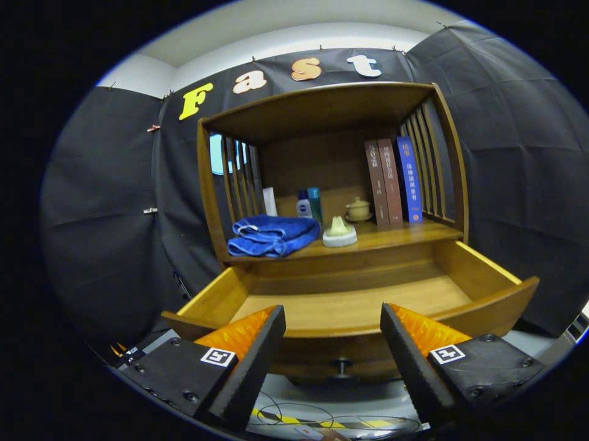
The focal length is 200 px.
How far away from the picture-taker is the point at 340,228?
0.409m

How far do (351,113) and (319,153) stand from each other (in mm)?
234

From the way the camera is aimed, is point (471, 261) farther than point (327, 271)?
No

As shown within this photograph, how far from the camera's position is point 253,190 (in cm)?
65.3

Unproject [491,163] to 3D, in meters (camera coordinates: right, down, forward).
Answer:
(0.833, -0.312, 0.516)

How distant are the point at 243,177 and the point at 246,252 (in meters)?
0.287

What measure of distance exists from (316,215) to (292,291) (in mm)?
291

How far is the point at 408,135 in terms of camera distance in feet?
1.633

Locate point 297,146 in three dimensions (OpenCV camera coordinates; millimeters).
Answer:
(3, -313, 699)

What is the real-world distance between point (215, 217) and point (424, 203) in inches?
22.41

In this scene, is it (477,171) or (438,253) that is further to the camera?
(477,171)

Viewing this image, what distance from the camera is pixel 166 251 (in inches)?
47.42

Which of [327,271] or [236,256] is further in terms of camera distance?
[327,271]

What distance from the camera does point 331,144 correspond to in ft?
2.183

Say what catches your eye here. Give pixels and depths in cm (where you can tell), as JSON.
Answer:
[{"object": "white tube", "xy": [270, 201], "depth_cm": 66.5}, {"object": "top shelf", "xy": [315, 105], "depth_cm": 39.8}, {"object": "folded blue towel", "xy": [273, 235], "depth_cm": 44.1}, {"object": "wooden drawer", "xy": [491, 304]}, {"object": "little lidded pot", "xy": [358, 209], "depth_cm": 58.7}, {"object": "countertop", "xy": [419, 233], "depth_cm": 37.2}]

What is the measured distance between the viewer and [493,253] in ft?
1.924

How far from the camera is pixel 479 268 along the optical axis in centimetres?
21.6

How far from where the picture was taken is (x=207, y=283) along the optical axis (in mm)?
1328
